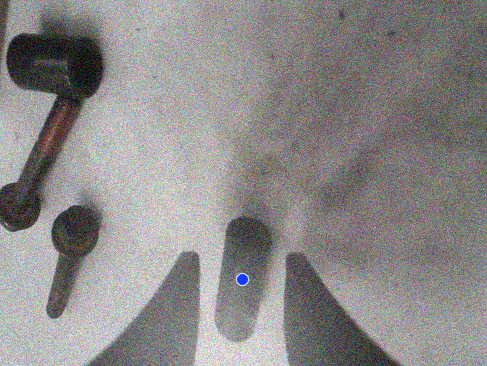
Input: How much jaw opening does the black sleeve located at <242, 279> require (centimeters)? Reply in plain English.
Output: Around 1.6 cm across.
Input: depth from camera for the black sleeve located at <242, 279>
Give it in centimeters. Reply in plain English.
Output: The depth is 13.4 cm.
